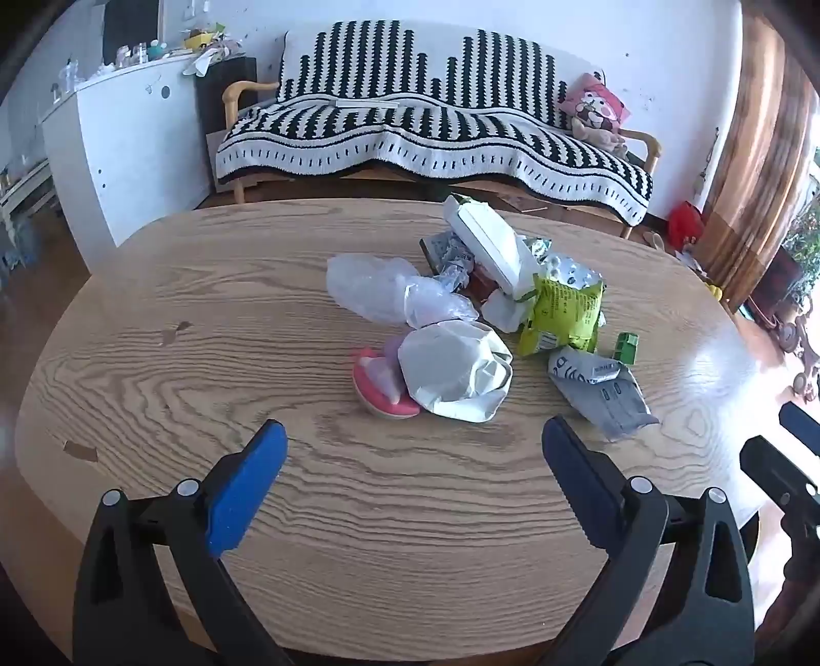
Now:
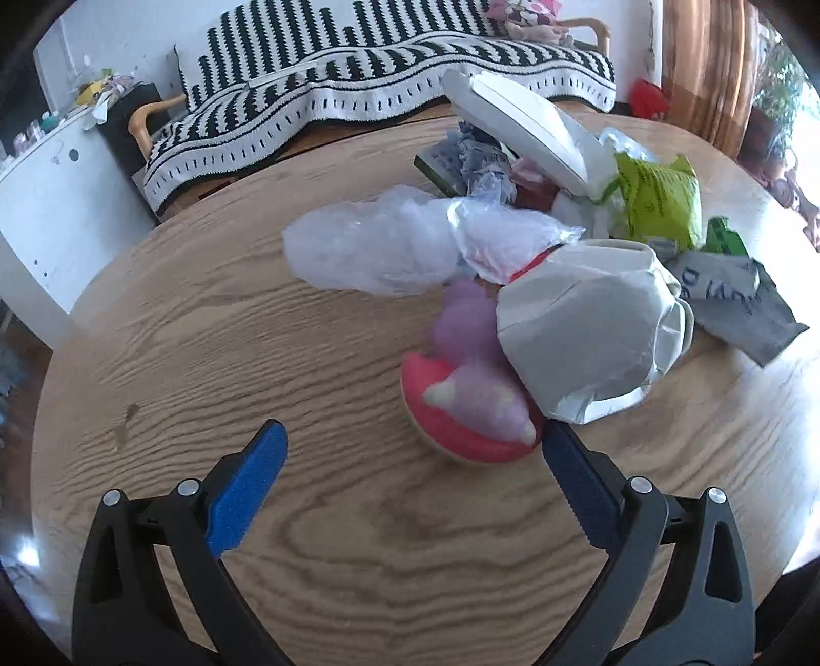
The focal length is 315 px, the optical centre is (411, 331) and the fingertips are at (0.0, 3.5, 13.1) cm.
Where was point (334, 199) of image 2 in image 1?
[365, 248]
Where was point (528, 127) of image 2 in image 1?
[484, 245]
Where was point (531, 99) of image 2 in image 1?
[498, 226]
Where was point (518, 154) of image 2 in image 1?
[477, 259]
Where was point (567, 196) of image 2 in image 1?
[501, 292]
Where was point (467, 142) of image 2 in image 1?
[453, 240]
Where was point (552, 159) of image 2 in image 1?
[494, 267]
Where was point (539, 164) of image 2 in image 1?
[486, 268]
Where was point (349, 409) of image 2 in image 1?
[328, 366]
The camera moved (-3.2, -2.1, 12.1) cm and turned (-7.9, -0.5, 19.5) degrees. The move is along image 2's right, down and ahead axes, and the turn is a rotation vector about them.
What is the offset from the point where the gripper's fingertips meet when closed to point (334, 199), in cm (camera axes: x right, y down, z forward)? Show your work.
Match in image 1: (365, 248)
Lens distortion: too large to triangulate
Depth ≈ 24.6 cm
Right of the camera ≈ -6.5 cm
Down from the camera ≈ -11.3 cm
Offset = (right, down, depth) − fingertips = (-6.5, -11.3, 24.6) − (0.0, 3.5, 13.1) = (-6.5, -14.8, 11.5) cm
If I closed now, would that point be between the fingertips? no
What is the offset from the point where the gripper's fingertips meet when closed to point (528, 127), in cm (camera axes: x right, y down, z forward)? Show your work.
Match in image 1: (484, 245)
Lens distortion: too large to triangulate
Depth ≈ 13.7 cm
Right of the camera ≈ 6.4 cm
Down from the camera ≈ -11.1 cm
Offset = (right, down, depth) − fingertips = (6.4, -11.1, 13.7) − (0.0, 3.5, 13.1) = (6.4, -14.6, 0.6) cm
If I closed now, would that point be between the fingertips? no
